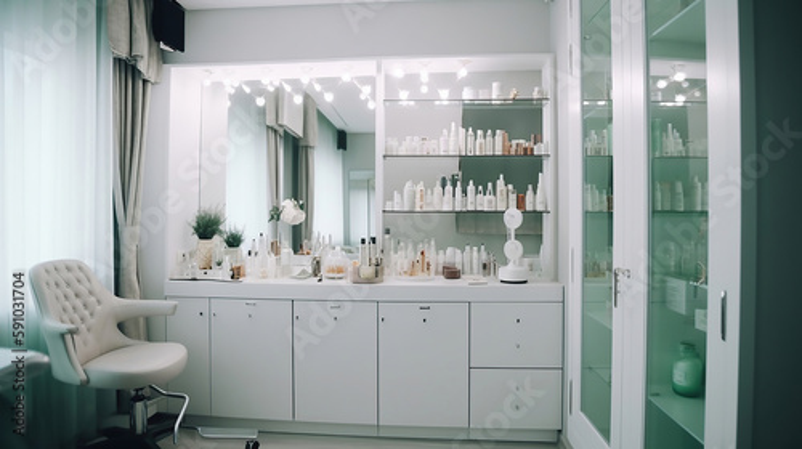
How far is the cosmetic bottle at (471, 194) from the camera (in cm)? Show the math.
Edge pixels: (471, 179), (471, 210)
Physical size ~ 21.2 cm
Size in pixels = 210 - 179 = 31 px
Focal length ~ 410 px
Depth = focal length * physical size / size in pixels = 410 * 21.2 / 31 = 280.4 cm
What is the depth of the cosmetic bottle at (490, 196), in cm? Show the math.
Edge pixels: (489, 181), (490, 210)
Physical size ~ 19.9 cm
Size in pixels = sqrt((490 - 489)**2 + (210 - 181)**2) = 29 px
Depth = focal length * physical size / size in pixels = 410 * 19.9 / 29 = 281.3 cm
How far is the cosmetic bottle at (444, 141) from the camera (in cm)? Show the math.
Edge pixels: (443, 129), (444, 154)
Physical size ~ 17.6 cm
Size in pixels = sqrt((444 - 443)**2 + (154 - 129)**2) = 25 px
Depth = focal length * physical size / size in pixels = 410 * 17.6 / 25 = 288.6 cm
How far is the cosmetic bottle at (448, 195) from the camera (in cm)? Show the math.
Edge pixels: (449, 180), (448, 210)
Physical size ~ 20.9 cm
Size in pixels = sqrt((449 - 448)**2 + (210 - 180)**2) = 30 px
Depth = focal length * physical size / size in pixels = 410 * 20.9 / 30 = 285.6 cm
